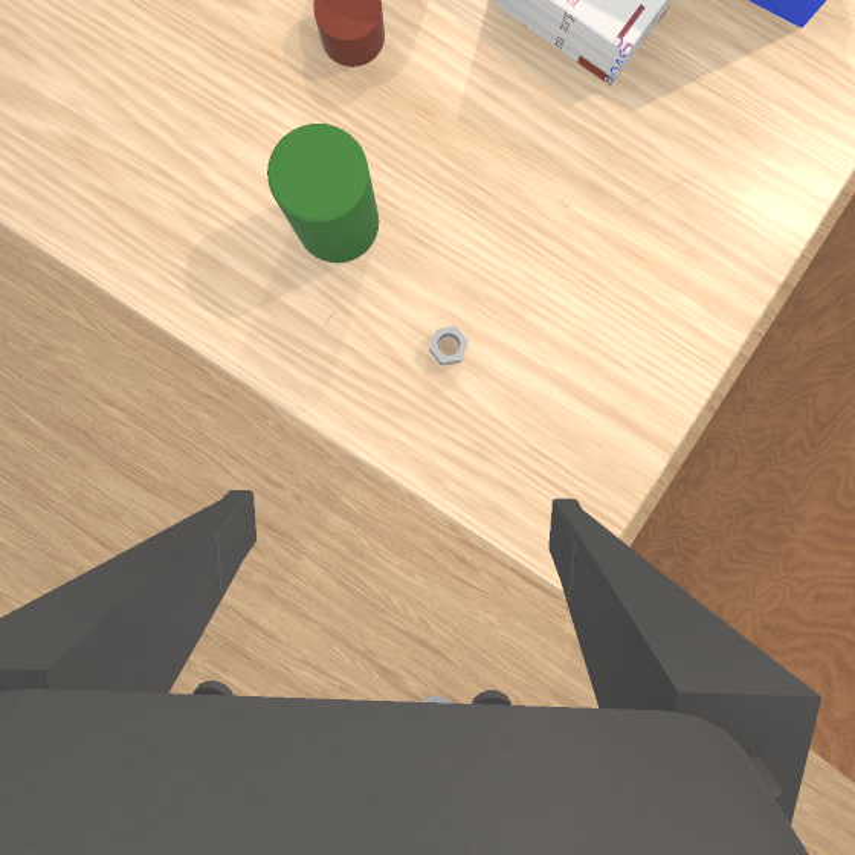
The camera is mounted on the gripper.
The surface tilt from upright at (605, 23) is 89°.
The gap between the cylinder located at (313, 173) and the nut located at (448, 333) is 62 millimetres.
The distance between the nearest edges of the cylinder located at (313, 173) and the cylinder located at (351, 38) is 69 millimetres.
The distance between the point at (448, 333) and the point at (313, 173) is 106 millimetres.
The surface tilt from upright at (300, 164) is 90°.
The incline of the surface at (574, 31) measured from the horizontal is 90°.
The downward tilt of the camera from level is 88°.
